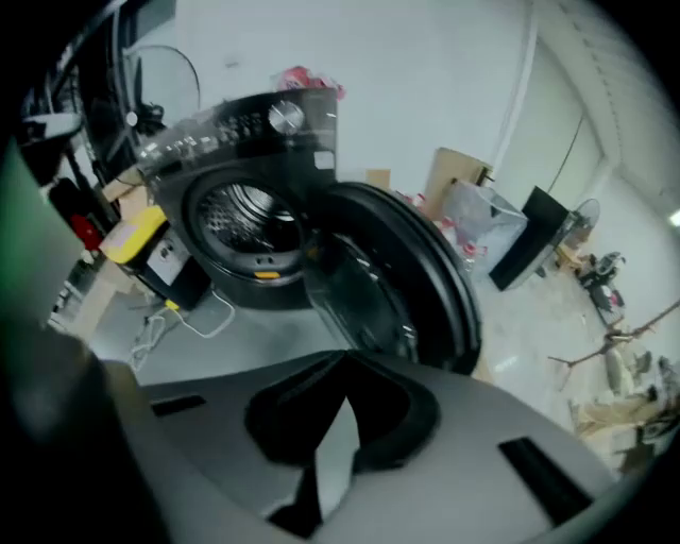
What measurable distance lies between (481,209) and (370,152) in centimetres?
84.4

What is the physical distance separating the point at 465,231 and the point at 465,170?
0.553 m

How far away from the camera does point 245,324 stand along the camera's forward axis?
763 mm

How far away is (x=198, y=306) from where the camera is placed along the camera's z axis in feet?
2.569

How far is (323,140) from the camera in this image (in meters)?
0.292

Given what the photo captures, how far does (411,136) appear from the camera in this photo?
848 mm

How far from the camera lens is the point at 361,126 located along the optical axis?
31.12 inches

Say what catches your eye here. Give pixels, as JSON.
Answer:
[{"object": "door", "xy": [393, 266]}]

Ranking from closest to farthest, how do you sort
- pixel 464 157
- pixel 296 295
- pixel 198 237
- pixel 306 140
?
pixel 306 140 < pixel 198 237 < pixel 296 295 < pixel 464 157

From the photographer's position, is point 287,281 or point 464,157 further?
point 464,157

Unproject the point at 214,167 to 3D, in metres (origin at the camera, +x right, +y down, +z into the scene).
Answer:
(-0.314, -0.250, 0.284)

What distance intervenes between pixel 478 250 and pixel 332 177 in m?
0.937

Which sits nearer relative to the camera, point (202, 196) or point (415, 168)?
point (202, 196)

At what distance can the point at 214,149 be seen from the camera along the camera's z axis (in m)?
0.254

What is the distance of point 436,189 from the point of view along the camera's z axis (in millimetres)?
1142

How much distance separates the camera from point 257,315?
0.804 m

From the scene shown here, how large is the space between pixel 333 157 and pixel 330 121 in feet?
0.262

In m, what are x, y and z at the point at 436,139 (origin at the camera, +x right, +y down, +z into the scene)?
(0.649, -0.926, 0.854)
